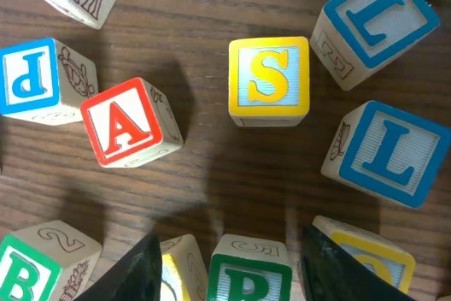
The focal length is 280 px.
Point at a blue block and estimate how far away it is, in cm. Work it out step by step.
Position in the image: (21, 98)
Endpoints: (24, 43), (30, 109)
Apparent size = √((30 − 24)² + (109 − 43)²) = 66 px
True size ≈ 2.9 cm
Distance = focal length × true size ÷ apparent size = 280 × 2.9 ÷ 66 = 12.3 cm
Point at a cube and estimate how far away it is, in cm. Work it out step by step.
Position in the image: (270, 59)
Endpoints: (229, 81), (308, 81)
Apparent size = 308 − 229 = 79 px
True size ≈ 2.9 cm
Distance = focal length × true size ÷ apparent size = 280 × 2.9 ÷ 79 = 10.3 cm
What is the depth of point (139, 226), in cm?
13.8
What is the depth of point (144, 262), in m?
0.078
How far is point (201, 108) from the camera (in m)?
0.137
